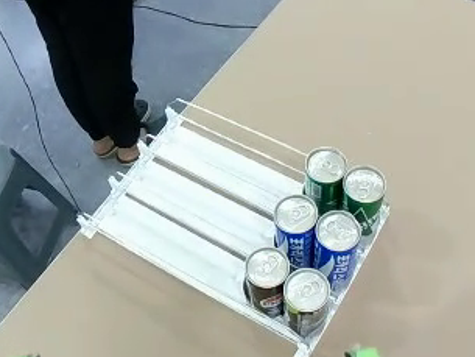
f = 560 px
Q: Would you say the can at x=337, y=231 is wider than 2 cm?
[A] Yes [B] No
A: [A] Yes
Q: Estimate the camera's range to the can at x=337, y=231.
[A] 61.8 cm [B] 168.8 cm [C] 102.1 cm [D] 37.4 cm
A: [A] 61.8 cm
